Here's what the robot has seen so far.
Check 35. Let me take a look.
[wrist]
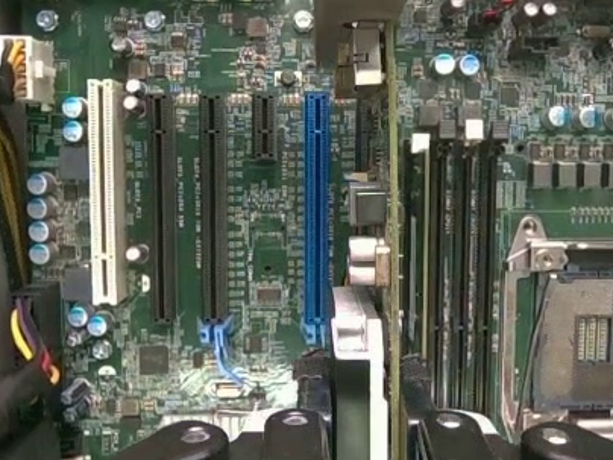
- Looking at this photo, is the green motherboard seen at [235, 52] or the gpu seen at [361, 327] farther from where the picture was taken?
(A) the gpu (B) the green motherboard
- (B)
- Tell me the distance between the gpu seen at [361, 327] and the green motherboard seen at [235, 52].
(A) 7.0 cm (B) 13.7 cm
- (B)
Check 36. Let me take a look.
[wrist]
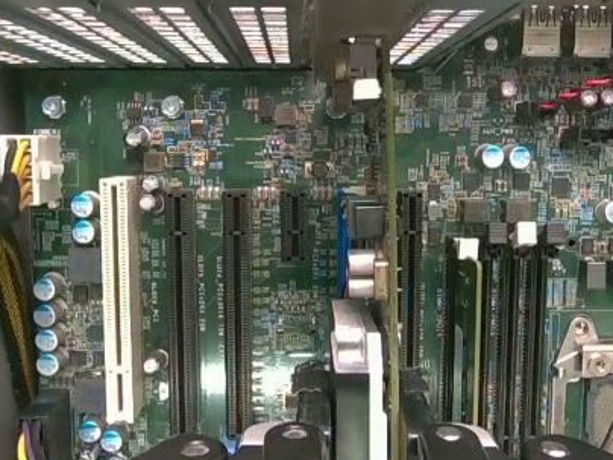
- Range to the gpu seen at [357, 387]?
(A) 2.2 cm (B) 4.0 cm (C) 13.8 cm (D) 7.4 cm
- (C)
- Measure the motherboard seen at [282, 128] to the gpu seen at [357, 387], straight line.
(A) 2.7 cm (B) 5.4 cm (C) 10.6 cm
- (C)
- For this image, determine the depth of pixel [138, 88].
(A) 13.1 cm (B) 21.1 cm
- (B)
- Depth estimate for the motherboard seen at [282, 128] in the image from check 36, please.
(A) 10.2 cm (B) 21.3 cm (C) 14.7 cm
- (B)
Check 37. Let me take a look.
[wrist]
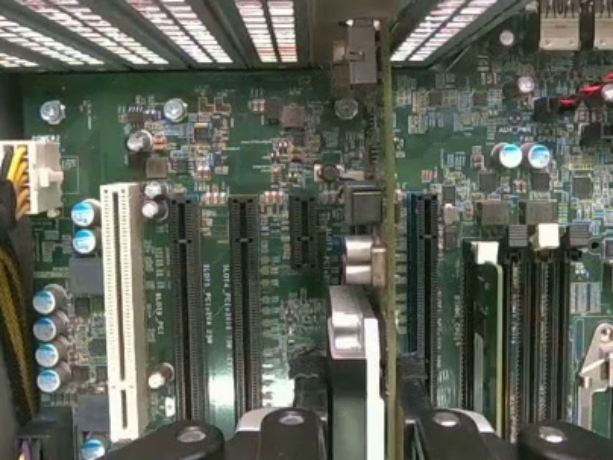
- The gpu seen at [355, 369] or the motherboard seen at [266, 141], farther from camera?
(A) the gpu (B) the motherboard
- (B)
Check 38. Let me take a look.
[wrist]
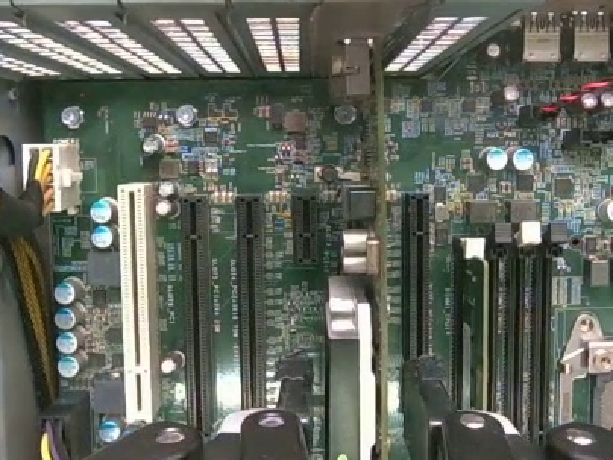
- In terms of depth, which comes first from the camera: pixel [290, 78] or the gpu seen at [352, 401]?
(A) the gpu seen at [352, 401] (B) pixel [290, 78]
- (A)
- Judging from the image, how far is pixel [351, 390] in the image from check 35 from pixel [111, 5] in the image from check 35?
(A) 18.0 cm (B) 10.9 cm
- (A)
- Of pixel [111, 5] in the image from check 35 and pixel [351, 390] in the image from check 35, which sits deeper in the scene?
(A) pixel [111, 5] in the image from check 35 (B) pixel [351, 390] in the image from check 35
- (A)
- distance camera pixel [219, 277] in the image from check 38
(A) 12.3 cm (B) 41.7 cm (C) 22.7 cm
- (C)
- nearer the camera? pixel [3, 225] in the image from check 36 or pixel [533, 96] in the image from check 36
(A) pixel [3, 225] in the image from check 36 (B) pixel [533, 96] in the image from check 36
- (A)
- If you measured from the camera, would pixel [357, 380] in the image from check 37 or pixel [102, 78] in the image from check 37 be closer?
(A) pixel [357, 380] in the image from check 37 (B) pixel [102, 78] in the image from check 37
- (A)
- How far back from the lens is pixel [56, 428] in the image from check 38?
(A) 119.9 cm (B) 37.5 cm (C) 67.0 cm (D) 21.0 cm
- (D)
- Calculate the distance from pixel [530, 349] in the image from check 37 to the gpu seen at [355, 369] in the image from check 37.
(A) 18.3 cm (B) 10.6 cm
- (B)
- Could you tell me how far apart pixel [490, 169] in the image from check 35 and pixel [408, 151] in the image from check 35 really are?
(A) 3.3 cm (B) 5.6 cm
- (A)
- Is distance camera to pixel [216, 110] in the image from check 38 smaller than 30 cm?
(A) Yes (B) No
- (A)
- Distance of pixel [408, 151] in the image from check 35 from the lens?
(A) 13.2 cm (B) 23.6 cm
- (B)
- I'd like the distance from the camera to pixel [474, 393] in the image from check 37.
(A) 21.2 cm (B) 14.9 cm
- (A)
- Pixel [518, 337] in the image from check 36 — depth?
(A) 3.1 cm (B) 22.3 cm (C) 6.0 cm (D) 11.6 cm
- (B)
